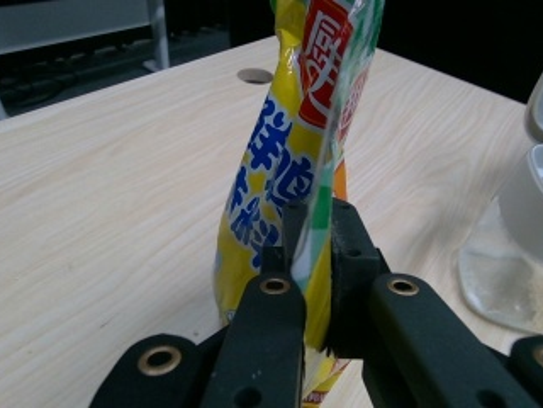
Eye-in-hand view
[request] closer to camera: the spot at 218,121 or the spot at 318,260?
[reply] The spot at 318,260.
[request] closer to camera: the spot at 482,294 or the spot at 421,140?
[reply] The spot at 482,294.
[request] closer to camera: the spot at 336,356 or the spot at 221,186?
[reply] The spot at 336,356.
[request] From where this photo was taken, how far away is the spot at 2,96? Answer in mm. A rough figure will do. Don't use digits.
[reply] One thousand six hundred twenty-two millimetres.
